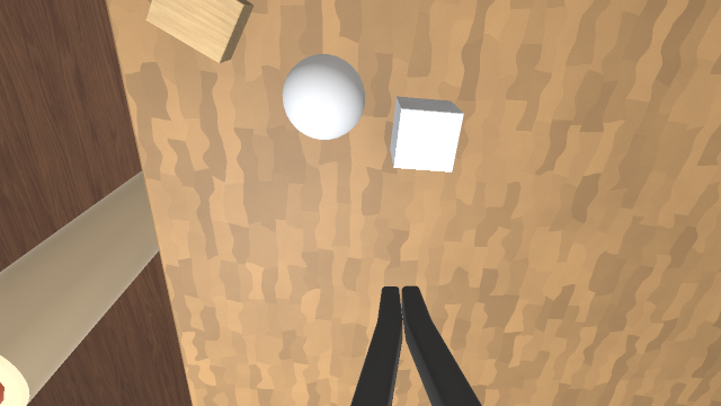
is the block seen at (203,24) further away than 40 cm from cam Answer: no
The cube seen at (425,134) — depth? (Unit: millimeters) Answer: 182 mm
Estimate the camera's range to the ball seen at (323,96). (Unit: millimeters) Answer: 165 mm
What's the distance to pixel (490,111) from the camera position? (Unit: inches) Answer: 8.1 in
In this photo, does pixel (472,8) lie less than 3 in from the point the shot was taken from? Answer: no
